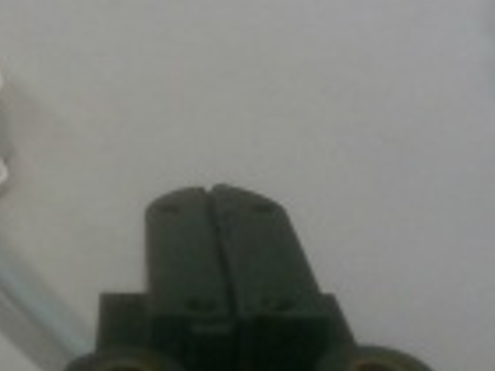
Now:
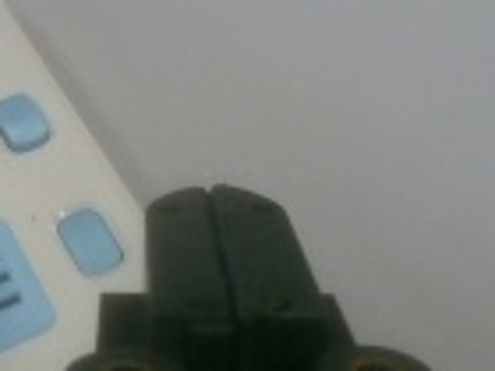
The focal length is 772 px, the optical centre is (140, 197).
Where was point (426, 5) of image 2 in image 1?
out of view
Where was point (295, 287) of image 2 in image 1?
on the gripper
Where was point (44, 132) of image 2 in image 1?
out of view
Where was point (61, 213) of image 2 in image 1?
out of view
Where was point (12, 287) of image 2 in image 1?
out of view
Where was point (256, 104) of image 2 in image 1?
out of view
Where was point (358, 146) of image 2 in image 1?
out of view
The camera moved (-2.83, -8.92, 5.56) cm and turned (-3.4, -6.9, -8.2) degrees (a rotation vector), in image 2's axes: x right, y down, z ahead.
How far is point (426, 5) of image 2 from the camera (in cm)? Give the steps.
In image 1: out of view, so can't triangulate
Depth ≈ 28.5 cm
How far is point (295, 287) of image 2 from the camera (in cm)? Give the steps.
In image 1: it moves with the camera, so can't triangulate
Depth ≈ 8.7 cm
